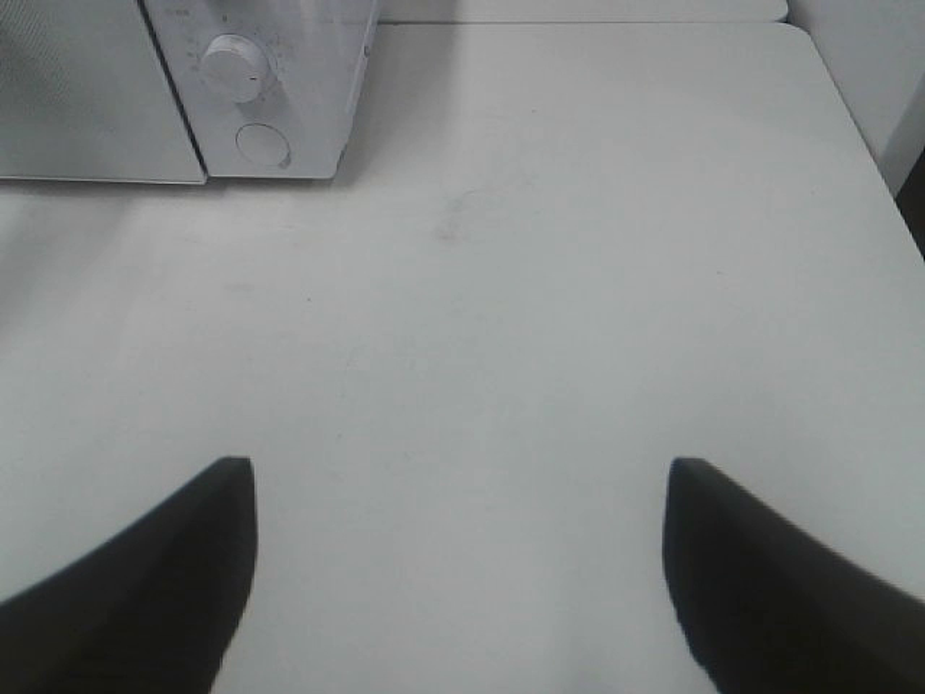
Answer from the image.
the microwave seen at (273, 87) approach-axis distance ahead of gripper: 15.1 in
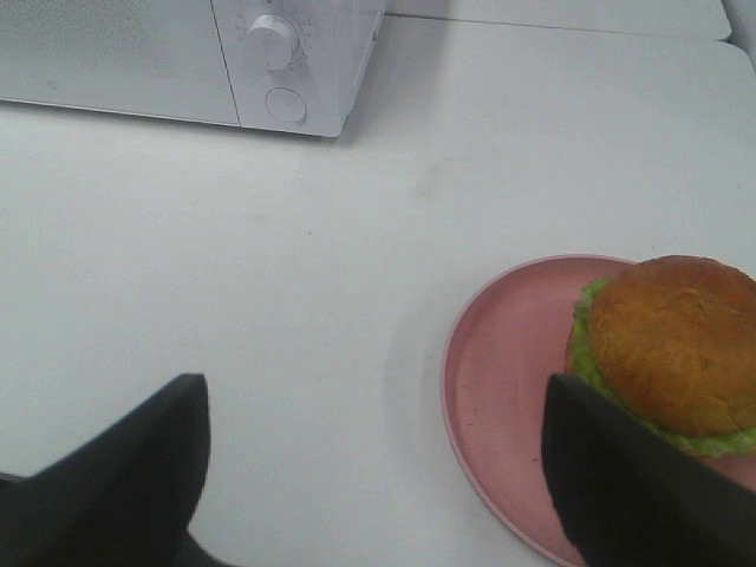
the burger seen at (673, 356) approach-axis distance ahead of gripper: 4.8 in
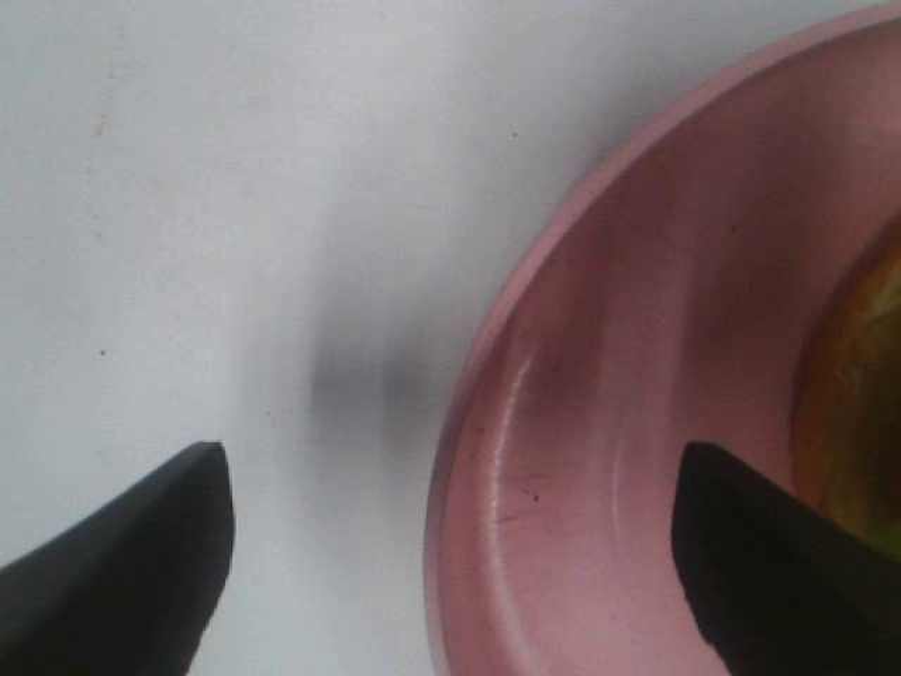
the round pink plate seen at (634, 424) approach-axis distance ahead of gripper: 1.4 in
